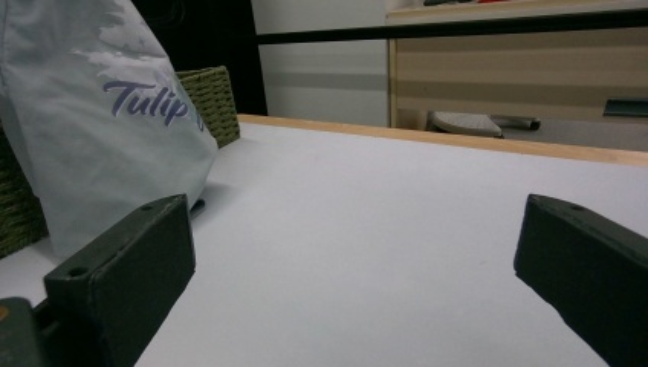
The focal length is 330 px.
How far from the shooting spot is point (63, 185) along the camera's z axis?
30.2cm

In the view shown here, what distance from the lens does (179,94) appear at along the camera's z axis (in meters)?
0.366

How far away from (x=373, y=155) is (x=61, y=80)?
0.351 meters

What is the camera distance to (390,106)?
159.7 cm

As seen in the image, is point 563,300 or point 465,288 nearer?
point 563,300

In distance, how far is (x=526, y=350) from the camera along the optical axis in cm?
19.3

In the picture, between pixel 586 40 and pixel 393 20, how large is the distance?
689 millimetres

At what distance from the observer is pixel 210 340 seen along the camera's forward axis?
8.81 inches

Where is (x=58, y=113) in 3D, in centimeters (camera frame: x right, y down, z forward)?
(-24.2, -6.3, 30.1)

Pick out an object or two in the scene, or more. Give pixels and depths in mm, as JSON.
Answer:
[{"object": "basket", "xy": [210, 95], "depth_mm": 508}, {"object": "garment", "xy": [98, 115], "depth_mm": 320}]

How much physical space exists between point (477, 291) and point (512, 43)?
131.3cm

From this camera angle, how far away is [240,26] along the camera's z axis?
150.8 cm

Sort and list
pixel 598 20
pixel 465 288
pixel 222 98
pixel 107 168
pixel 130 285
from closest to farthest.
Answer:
1. pixel 130 285
2. pixel 465 288
3. pixel 107 168
4. pixel 222 98
5. pixel 598 20

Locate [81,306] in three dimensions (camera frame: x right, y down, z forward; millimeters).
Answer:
(-42, 22, 58)

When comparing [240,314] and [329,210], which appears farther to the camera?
[329,210]

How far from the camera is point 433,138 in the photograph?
0.538 m

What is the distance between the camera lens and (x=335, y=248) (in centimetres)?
29.3

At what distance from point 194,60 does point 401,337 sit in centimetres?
167.7
